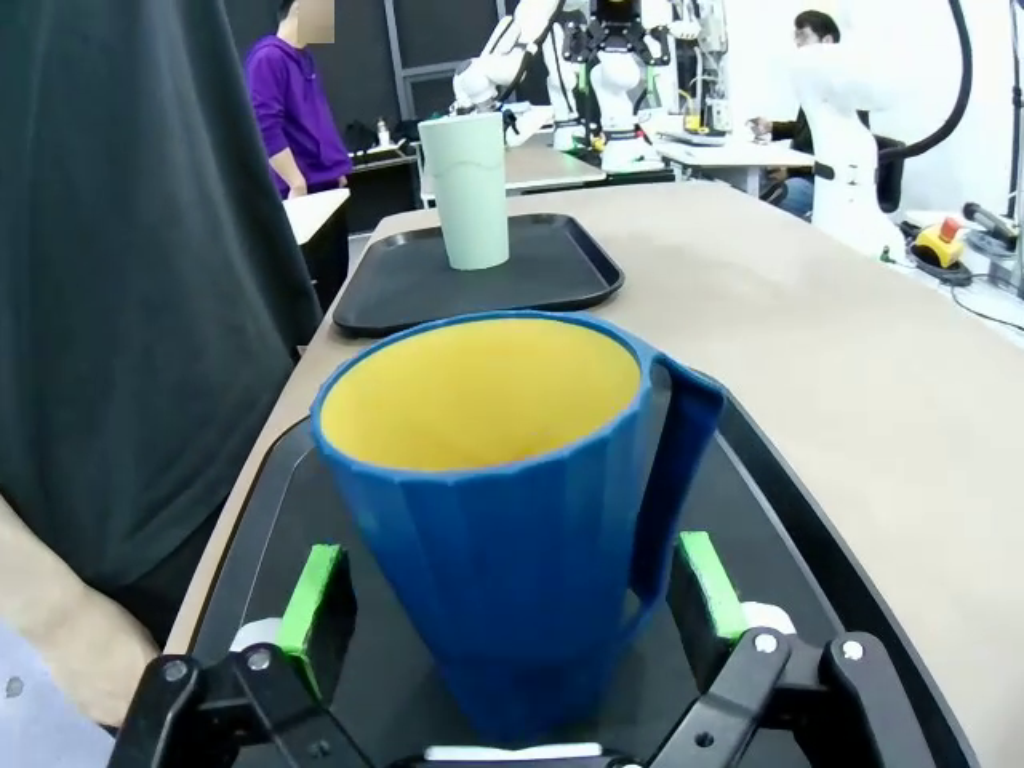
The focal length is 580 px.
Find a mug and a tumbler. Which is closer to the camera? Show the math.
Mug: at (498, 512), depth ≈ 10.3 cm
Tumbler: at (468, 191), depth ≈ 55.3 cm
Compare the depths: 10.3 < 55.3
Answer: mug
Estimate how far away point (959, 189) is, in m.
2.152
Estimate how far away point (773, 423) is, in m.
0.303
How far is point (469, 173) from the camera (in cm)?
54.2
